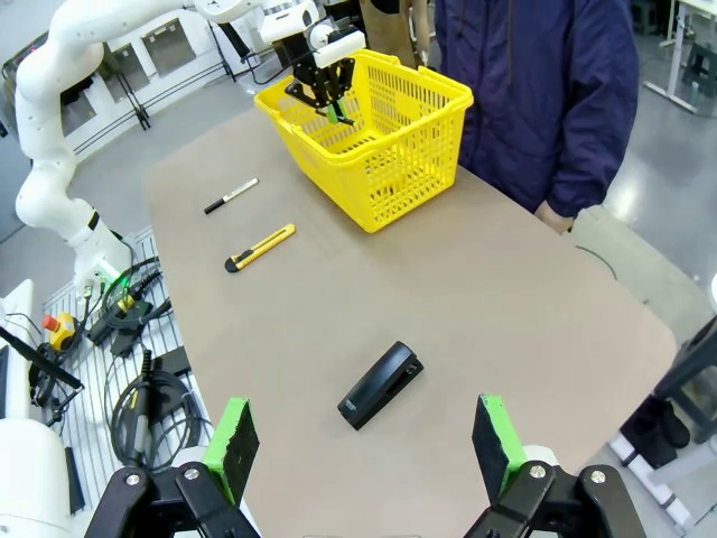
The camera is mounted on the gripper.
What's the real length of the black stapler, longest dimension, in centimeters?
Probably 11.3 centimeters.
If I'm looking through this camera, how far away is the black stapler, in centimeters?
About 47.1 centimeters.
In this picture, how far from the camera is the yellow basket, in centimeters?
Roughly 56.7 centimeters from the viewpoint.
